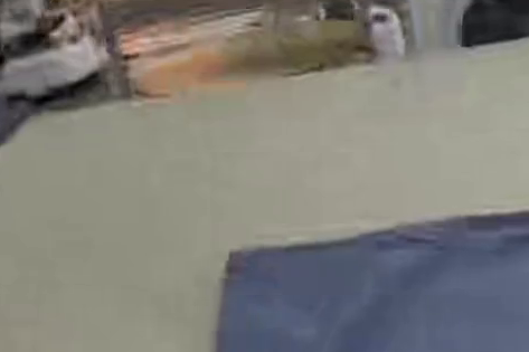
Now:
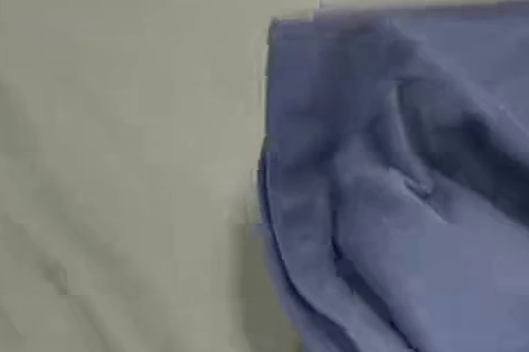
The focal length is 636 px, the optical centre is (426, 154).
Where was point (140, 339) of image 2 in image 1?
out of view
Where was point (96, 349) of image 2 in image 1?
out of view
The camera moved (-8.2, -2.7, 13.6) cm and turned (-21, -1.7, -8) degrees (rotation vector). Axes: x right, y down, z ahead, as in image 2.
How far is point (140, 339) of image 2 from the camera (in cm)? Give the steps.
Match in image 1: out of view, so can't triangulate
Depth by eye: about 21.5 cm
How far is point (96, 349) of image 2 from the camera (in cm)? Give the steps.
Match in image 1: out of view, so can't triangulate
Depth by eye: about 21.1 cm
